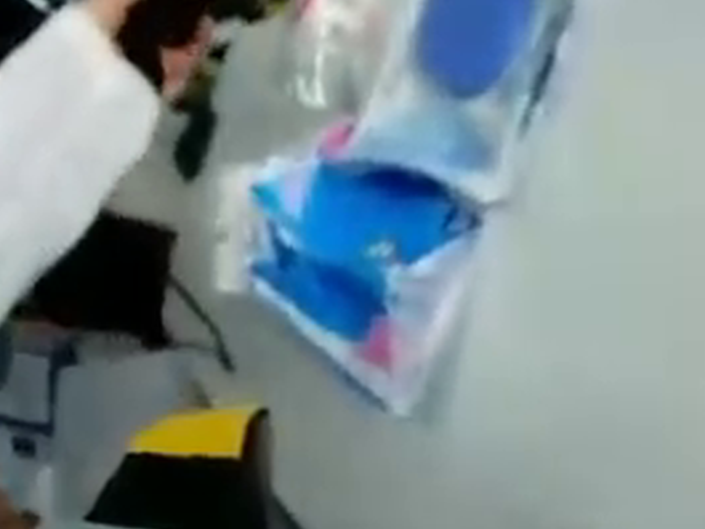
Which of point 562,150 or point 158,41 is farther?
point 158,41

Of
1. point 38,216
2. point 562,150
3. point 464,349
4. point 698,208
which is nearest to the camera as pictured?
point 698,208

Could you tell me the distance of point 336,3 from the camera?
0.336 m

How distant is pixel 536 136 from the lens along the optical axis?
8.60 inches

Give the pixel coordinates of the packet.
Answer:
(421, 136)

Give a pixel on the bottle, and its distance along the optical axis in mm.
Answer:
[331, 11], 334 mm

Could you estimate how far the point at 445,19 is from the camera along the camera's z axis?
26.5 cm

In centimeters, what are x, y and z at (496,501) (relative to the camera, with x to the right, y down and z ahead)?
(5.1, 9.6, 20.6)

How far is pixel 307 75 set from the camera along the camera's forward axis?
1.113 ft

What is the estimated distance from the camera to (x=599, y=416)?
174mm

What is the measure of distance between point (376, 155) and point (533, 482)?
160 mm

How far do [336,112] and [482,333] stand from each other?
0.216 meters

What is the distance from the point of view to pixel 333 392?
323mm

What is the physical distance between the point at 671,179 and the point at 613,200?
2.4cm

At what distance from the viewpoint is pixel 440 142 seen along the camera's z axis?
0.249 meters

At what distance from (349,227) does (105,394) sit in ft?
1.494

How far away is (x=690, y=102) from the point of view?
158 millimetres

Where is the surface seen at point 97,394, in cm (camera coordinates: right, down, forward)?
(-29.8, 15.7, 59.3)

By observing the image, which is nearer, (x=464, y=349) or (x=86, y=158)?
(x=464, y=349)
